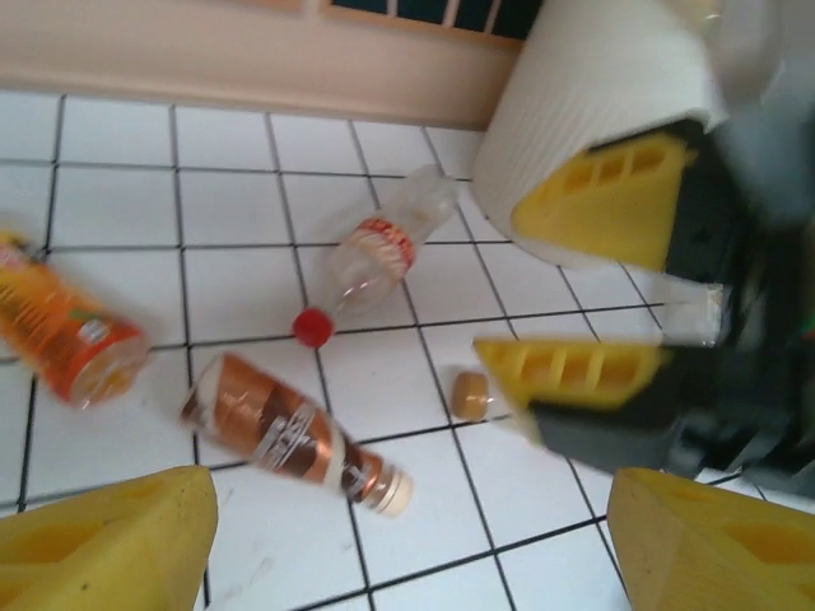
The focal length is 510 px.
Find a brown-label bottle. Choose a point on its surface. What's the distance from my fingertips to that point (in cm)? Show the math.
Where the fingertips would meet: at (412, 491), depth ≈ 9.4 cm
Brown-label bottle: at (287, 437), depth ≈ 32.1 cm
Forward = object depth − fingertip depth = 32.1 − 9.4 = 22.7 cm
Right of the fingertips ≈ -7.7 cm
Down from the fingertips ≈ 4.8 cm
Distance = √(forward² + right² + down²) = √(22.7² + (-7.7)² + 4.8²) = 24.4 cm
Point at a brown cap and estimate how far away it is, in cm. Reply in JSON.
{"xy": [471, 395], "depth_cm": 40.0}
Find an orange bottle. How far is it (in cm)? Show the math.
Location: (64, 337)
Edges: (24, 360), (79, 289)
Size in pixels = √((79 − 24)² + (360 − 289)²) = 90 px
Physical size ≈ 5.4 cm
Distance from the camera = focal length × physical size / size in pixels = 510 × 5.4 / 90 = 30.6 cm
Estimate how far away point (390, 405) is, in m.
0.418
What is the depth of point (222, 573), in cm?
31.5
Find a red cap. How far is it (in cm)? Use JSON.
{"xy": [313, 327], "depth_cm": 39.5}
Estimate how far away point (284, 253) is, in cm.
47.2
